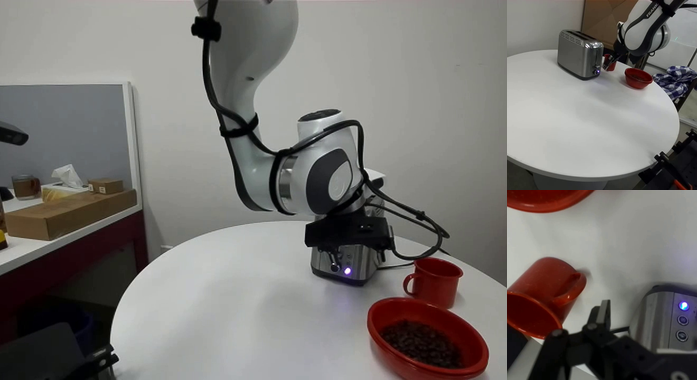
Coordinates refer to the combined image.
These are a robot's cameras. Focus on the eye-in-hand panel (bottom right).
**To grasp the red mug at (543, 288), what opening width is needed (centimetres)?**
About 7.2 cm across.

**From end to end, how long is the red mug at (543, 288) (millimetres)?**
Maybe 112 mm.

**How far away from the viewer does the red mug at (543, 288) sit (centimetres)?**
The red mug at (543, 288) sits about 22.4 cm away.

